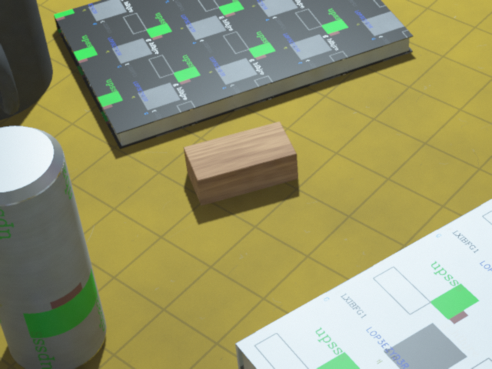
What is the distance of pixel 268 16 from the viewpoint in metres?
0.812

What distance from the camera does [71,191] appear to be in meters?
0.564

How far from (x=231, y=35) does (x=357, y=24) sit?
0.282 feet

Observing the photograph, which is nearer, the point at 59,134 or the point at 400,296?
the point at 400,296

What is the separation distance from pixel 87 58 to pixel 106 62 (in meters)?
0.015

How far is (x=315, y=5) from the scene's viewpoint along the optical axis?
0.817 m

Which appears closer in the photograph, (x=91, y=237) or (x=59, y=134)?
(x=91, y=237)

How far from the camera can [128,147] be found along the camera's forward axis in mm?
747

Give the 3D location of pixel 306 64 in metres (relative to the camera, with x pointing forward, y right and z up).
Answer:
(0.771, 0.039, 0.078)

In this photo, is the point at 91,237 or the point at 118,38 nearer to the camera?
the point at 91,237

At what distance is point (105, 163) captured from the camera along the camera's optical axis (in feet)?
2.422

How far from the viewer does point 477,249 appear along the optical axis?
62.7 cm

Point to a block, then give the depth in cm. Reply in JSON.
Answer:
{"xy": [241, 163], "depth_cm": 69.8}

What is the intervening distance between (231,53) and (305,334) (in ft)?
0.832

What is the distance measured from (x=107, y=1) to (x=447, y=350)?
388 millimetres

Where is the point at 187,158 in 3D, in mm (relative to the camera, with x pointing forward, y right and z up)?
(709, -35, 15)

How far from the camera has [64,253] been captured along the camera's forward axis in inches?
22.33

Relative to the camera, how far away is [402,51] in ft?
2.599
